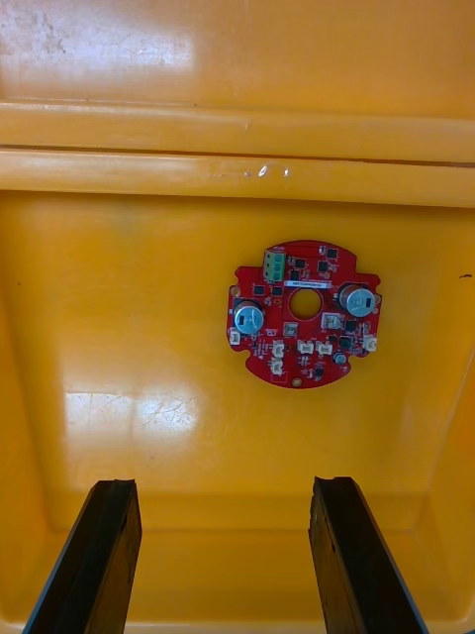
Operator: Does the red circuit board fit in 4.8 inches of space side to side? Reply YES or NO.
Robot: YES
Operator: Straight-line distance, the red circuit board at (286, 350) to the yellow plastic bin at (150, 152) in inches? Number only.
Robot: 5
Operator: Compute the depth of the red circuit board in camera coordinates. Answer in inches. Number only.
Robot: 9
